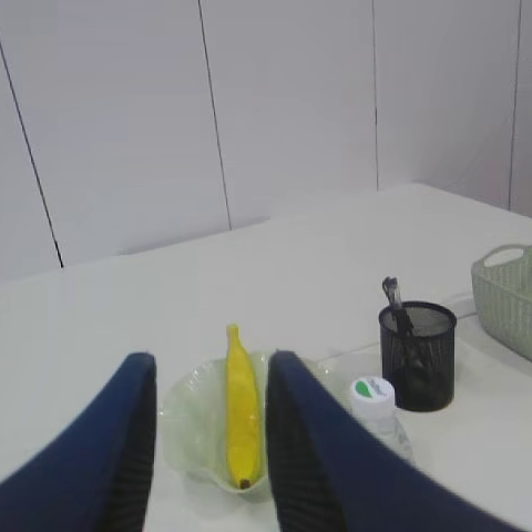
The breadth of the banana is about 3.7 cm.
